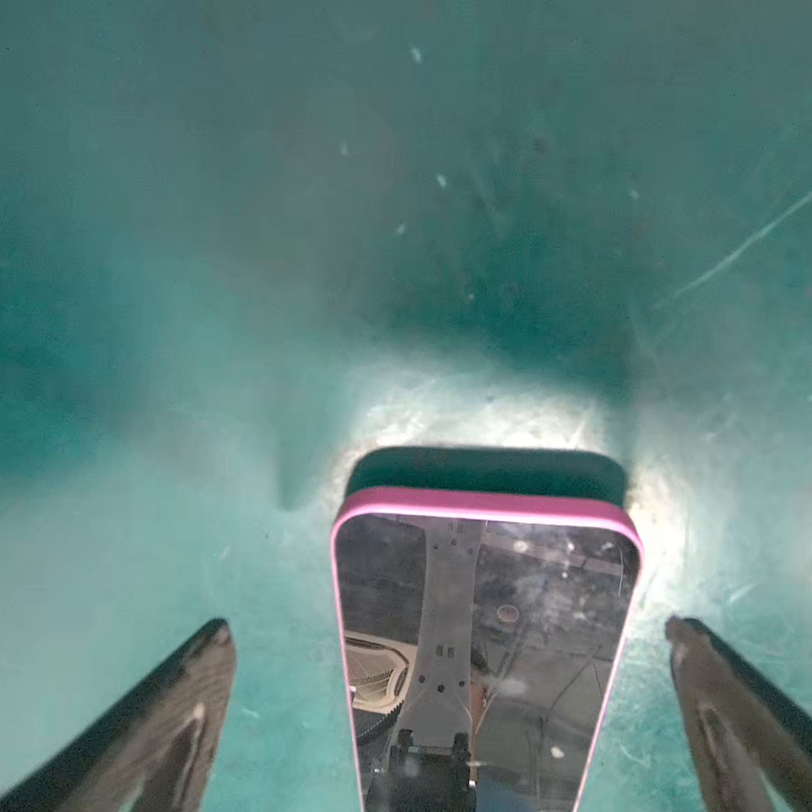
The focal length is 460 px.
**Question:** Forward distance along the approach axis, fingertips to the phone at <482, 584>? (Unit: m) Tell me briefly.
**Answer:** 0.015m along the approach axis.

**Question:** On the wrist camera, does the arm need to shift up or down to be pointed dead at the pink case at <374, 500>? Tell me briefly.
**Answer:** Up in the wrist-cam view.

**Question:** Exercise: find the lateral displacement from the fingertips to the phone at <482, 584>. (Unit: m) Tell me briefly.
**Answer:** About 0.007m right.

**Question:** is the pink case at <374, 500> left of the jaws
**Answer:** yes

**Question:** How much approach distance remains between the fingertips and the pink case at <374, 500>? (Unit: m) Tell me briefly.
**Answer:** 0.017m forward.

